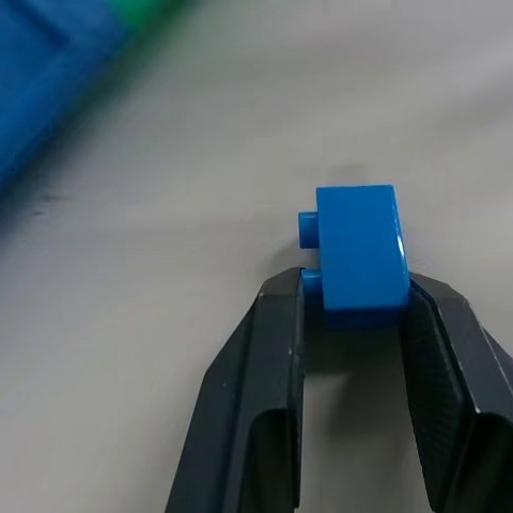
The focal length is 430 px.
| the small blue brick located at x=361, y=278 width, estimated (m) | 0.018 |
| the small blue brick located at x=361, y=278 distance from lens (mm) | 85 |
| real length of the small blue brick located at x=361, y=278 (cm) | 3.0 |
